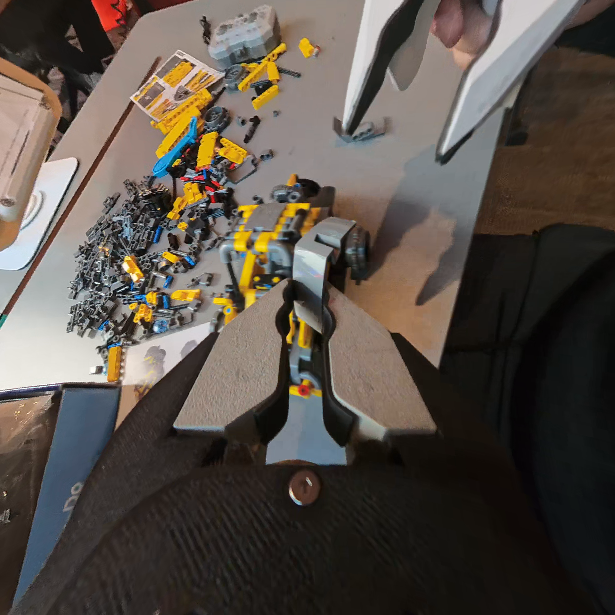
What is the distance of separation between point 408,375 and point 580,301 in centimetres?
26.2

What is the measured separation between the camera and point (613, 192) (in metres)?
0.785

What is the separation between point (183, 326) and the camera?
0.282m

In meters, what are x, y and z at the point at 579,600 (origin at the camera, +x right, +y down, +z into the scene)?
(0.043, 0.047, 0.041)

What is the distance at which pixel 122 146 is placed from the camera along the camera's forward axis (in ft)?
1.445

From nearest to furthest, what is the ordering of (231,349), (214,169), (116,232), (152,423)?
(152,423) < (231,349) < (214,169) < (116,232)

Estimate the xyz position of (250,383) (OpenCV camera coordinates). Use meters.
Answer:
(-0.017, 0.022, 0.075)

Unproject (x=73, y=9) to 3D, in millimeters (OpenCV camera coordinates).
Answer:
(-1412, -1800, 1557)

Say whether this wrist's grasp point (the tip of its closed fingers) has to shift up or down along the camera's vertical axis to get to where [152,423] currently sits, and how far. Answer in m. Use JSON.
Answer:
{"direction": "down", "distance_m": 0.044}

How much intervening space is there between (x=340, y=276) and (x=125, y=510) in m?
0.198

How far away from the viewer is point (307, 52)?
34.9 centimetres

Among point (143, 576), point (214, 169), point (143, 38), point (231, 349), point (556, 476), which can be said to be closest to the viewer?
point (143, 576)

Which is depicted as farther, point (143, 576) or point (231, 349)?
point (231, 349)

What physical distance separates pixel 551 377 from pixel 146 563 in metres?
0.288

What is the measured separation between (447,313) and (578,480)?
0.457 ft

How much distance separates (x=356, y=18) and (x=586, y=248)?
40.5cm

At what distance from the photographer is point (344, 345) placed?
89 millimetres

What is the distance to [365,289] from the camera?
0.231 metres

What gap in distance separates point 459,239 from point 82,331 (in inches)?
16.86

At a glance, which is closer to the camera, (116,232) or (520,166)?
(116,232)

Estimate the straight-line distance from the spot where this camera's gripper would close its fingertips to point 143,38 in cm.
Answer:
76.5

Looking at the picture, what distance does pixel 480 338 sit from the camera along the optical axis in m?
0.291

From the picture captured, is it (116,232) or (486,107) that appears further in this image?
(116,232)

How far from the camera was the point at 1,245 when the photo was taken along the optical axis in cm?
33.6

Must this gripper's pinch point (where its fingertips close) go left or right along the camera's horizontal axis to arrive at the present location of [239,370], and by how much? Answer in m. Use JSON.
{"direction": "left", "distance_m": 0.021}

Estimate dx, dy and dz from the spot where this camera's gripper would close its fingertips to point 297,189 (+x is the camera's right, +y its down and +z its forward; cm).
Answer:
(-0.8, -7.7, 4.8)

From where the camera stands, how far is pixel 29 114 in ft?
1.283
